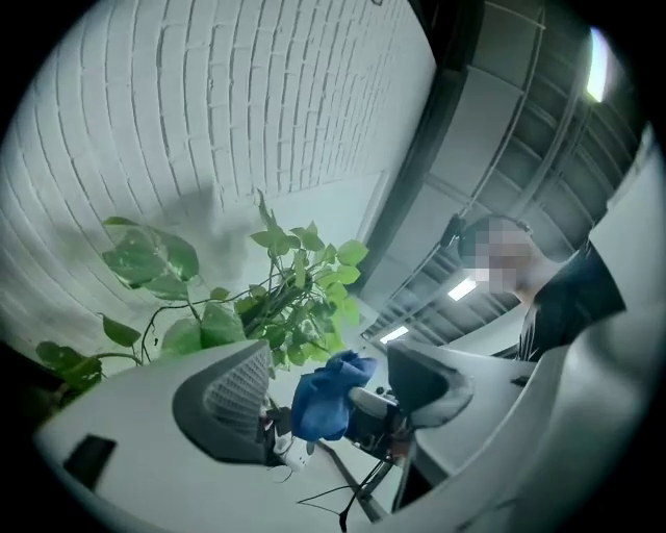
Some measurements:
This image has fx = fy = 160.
If I'm looking through this camera, how far away is the blue cloth located at (323, 392) (mm)?
=> Roughly 202 mm
I need to know which of point (285, 210) and point (436, 338) is farther from the camera.
=> Point (436, 338)
is point (438, 162) further away than 800 mm from cam
True or false?
=> True
Point (306, 170) — depth (mm)?
=> Roughly 742 mm
